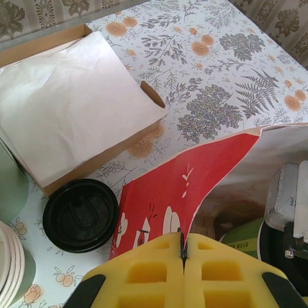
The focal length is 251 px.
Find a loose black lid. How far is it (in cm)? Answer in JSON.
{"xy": [80, 214], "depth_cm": 32.0}
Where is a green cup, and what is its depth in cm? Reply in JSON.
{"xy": [243, 236], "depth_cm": 25.5}
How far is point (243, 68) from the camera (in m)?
0.564
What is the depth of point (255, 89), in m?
0.544
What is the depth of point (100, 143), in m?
0.331
